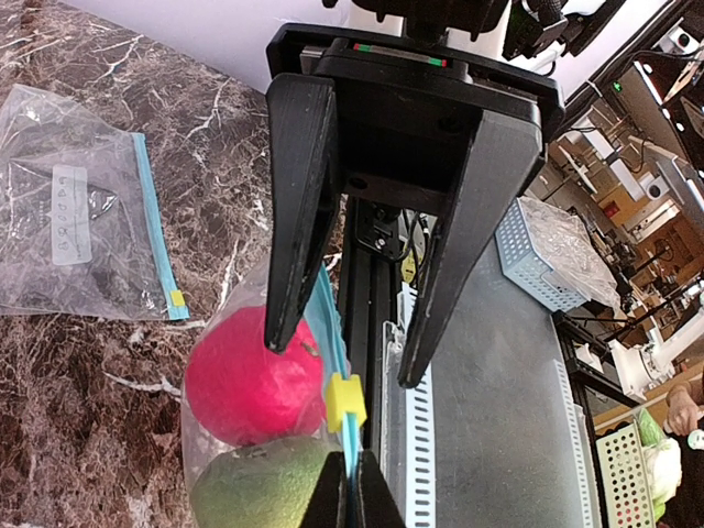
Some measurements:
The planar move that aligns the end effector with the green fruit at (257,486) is 3.1 cm to the left and 2.6 cm down.
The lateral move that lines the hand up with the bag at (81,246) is 21.7 cm to the left.
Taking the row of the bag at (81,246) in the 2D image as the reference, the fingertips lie below it.
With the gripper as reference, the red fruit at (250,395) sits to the left.
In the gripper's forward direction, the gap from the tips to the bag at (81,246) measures 17.8 cm.
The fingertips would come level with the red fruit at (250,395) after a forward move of 5.2 cm.
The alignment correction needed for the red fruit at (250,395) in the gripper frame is 4.2 cm to the left and 2.4 cm down.
